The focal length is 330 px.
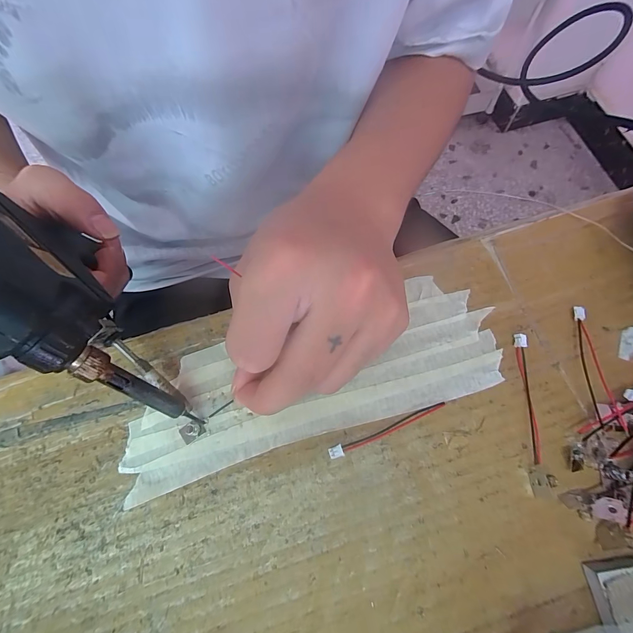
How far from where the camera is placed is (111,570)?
0.493 ft

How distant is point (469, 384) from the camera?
6.84 inches

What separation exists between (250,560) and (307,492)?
3.8 cm

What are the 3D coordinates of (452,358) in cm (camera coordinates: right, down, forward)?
(7.4, 2.3, 17.8)

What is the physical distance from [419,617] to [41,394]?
215 mm

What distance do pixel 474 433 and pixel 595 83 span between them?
1.48 m

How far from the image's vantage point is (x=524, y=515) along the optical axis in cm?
15.3

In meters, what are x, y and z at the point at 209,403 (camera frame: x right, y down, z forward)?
(-0.057, 0.046, 0.174)

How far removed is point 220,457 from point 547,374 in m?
0.18

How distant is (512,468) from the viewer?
6.32 inches

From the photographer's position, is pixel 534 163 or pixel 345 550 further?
pixel 534 163

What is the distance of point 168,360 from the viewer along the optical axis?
0.18 m

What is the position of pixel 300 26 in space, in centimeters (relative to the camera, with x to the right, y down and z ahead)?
(-0.9, -15.8, 17.9)

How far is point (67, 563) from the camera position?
15.1cm

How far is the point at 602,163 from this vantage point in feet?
3.65

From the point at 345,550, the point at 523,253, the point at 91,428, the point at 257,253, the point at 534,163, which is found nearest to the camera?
the point at 257,253

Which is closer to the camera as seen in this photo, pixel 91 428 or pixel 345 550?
pixel 345 550

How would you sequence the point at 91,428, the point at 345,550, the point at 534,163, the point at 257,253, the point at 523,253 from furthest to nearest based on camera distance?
the point at 534,163 > the point at 523,253 > the point at 91,428 > the point at 345,550 > the point at 257,253

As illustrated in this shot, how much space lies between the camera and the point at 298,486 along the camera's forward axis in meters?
0.16

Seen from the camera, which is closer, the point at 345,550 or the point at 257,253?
the point at 257,253

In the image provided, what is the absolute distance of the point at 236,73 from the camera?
0.611 ft

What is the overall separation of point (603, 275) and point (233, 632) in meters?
0.26

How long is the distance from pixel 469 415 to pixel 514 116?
4.507ft
